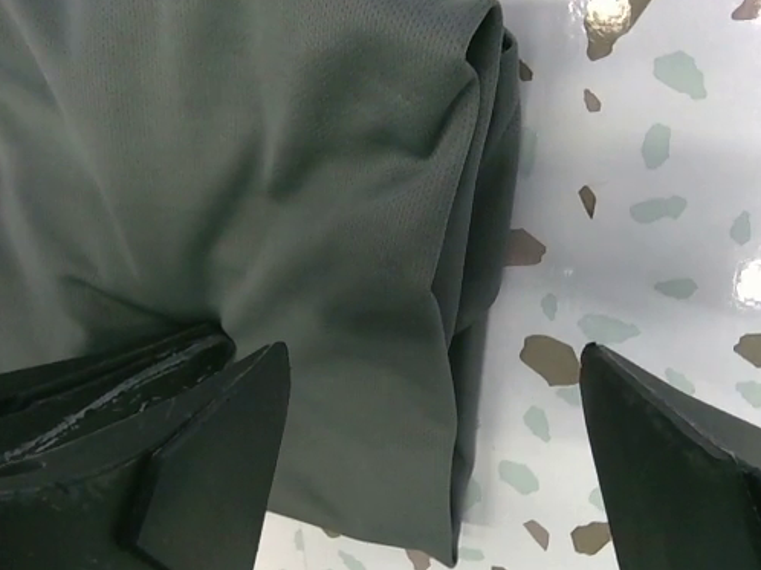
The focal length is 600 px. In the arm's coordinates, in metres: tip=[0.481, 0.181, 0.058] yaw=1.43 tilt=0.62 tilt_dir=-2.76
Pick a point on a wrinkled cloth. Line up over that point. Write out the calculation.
Wrinkled cloth: pixel (259, 139)
Spot straight below the gripper: (461, 323)
Gap right in the picture ~ -0.058 m
Gap up in the picture ~ 0.049 m
Picture right, in the arm's axes = (cos(yaw), sin(yaw)) = (cos(1.43), sin(1.43)) = (0.140, 0.990)
Picture up, in the arm's axes = (-sin(yaw), cos(yaw)) = (-0.990, 0.140)
Move = gap right * picture right + gap up * picture up = -0.058 * (0.140, 0.990) + 0.049 * (-0.990, 0.140) = (-0.057, -0.051) m
Target = tip + move = (0.481, 0.181) + (-0.057, -0.051) = (0.424, 0.130) m
Length of the move = sqrt((-0.057)**2 + (-0.051)**2) = 0.076 m
Lined up already (within 0.02 m)? 0.076 >= 0.02, so no
